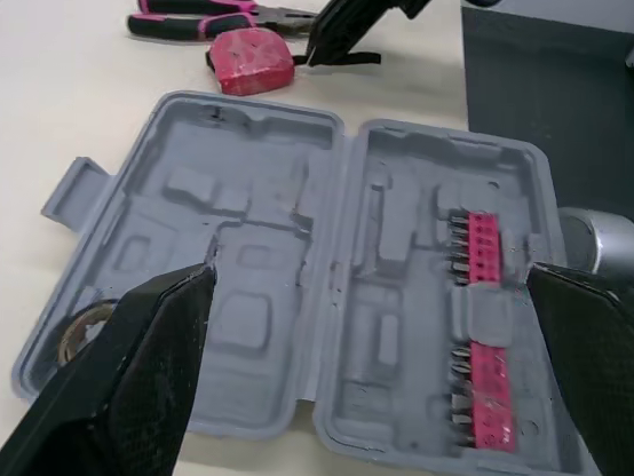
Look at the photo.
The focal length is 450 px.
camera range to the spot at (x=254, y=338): 0.22 metres
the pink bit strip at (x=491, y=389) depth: 0.20 metres
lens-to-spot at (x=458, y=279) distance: 0.23 metres
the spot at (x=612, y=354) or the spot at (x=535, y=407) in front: the spot at (x=612, y=354)
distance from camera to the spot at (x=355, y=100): 0.33 metres
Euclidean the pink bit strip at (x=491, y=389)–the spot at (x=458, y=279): 0.06 metres
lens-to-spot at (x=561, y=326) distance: 0.09 metres
